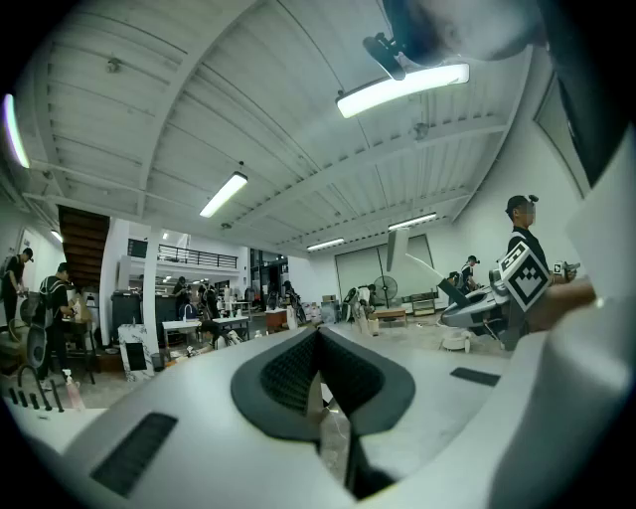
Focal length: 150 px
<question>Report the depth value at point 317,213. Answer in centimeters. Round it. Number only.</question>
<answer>333</answer>
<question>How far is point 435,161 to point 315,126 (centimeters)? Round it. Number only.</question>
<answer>201</answer>
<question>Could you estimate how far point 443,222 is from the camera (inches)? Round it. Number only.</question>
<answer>166</answer>
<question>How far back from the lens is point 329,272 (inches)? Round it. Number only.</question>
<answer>230</answer>
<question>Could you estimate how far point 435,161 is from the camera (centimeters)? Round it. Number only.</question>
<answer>184</answer>
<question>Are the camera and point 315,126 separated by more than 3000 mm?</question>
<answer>No</answer>
